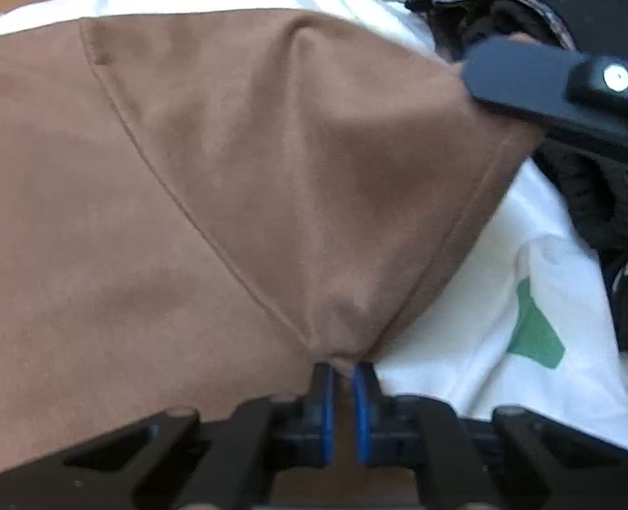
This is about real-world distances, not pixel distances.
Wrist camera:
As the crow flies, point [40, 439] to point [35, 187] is 0.087 meters.
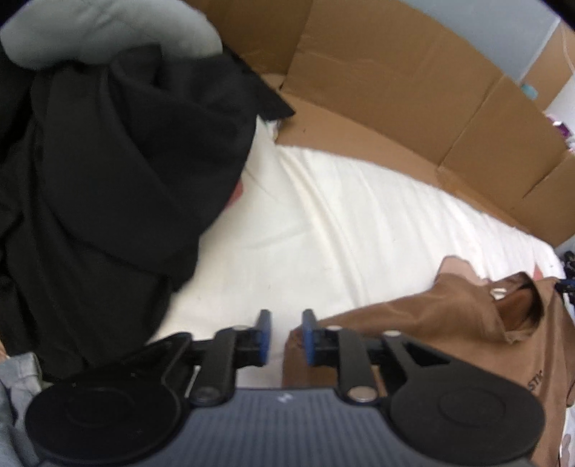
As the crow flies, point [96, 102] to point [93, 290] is 0.104 meters.
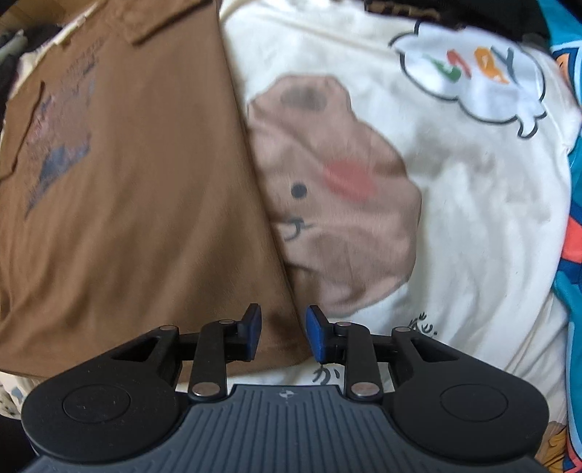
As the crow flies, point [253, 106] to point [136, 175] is 0.116 meters.
